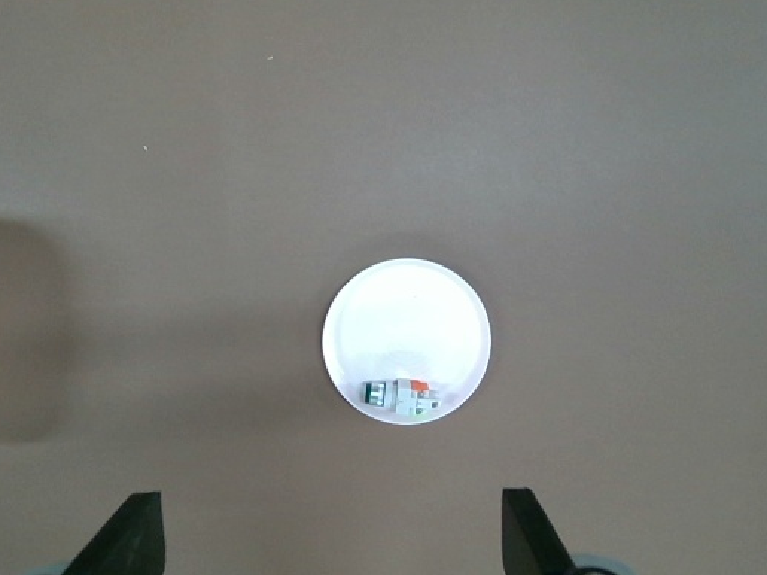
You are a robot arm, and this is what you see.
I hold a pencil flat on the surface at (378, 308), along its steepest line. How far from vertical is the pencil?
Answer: 87°
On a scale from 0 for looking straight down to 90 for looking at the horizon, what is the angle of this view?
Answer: 6°
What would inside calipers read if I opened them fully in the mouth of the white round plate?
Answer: 172 mm
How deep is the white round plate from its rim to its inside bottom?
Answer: 13 mm
